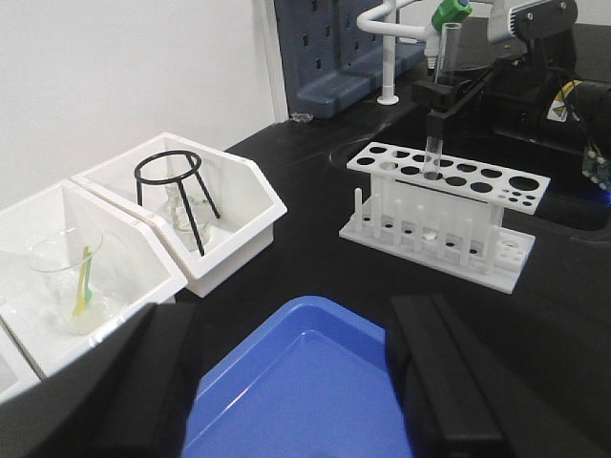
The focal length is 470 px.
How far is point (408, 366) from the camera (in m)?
0.10
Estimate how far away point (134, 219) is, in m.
0.52
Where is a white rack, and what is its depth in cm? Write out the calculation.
Pixel: (442, 223)
Edge pixels: (425, 264), (452, 157)
Size in pixels = sqrt((452 - 425)^2 + (264 - 157)^2) = 110 px
True size ≈ 13.9 cm
Distance = focal length * true size / size in pixels = 470 * 13.9 / 110 = 59.4 cm
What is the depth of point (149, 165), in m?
0.63
